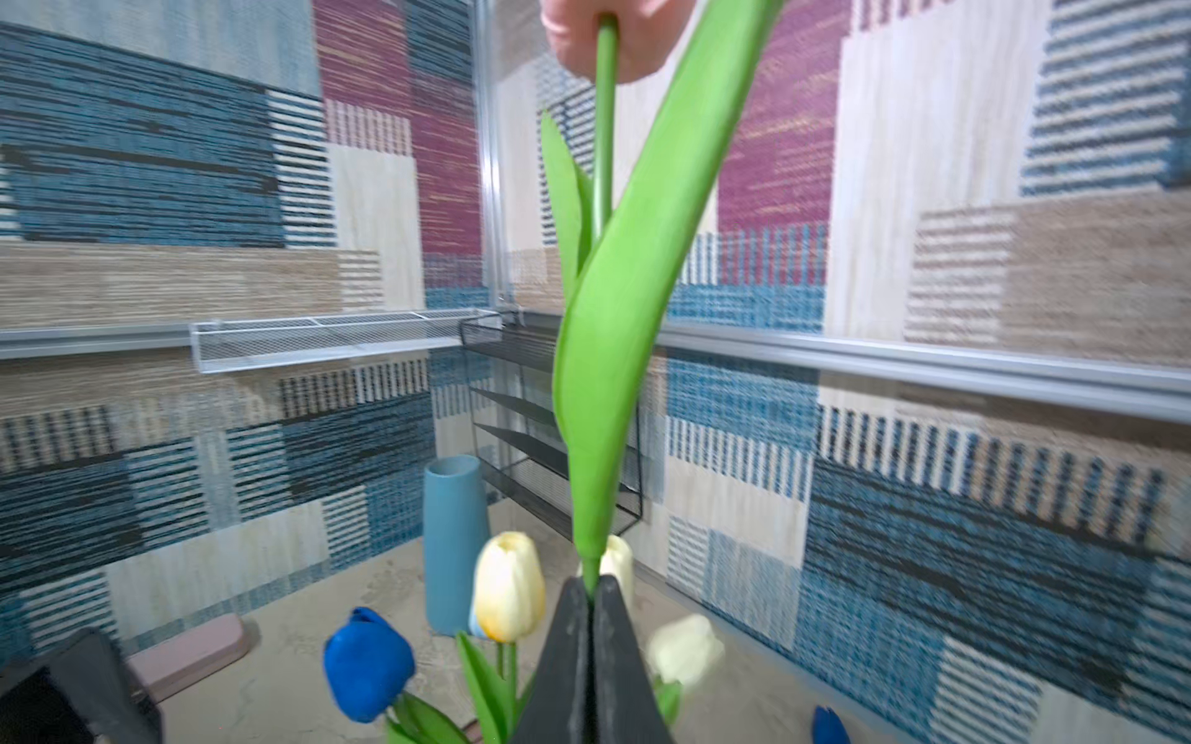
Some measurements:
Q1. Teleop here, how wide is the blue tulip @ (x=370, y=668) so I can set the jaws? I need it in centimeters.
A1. 4.1 centimeters.

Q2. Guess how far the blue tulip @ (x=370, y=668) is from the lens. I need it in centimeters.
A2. 19.7 centimeters.

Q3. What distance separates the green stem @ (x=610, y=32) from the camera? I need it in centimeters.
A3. 10.0 centimeters.

